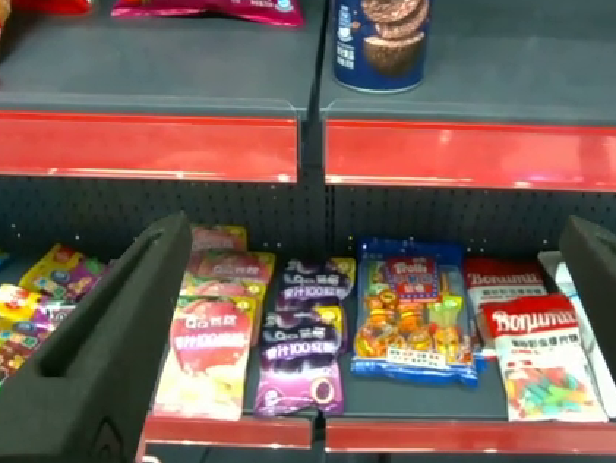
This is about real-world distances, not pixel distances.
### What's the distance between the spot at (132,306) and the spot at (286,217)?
65.6 cm

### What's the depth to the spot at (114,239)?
80.2 cm

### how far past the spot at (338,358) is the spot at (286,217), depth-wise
12.3 cm

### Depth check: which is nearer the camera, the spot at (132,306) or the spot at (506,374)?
The spot at (132,306)

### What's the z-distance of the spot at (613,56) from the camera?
36.2 cm

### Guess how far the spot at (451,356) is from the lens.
59.3 cm

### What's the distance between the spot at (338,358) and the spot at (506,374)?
22.0 cm

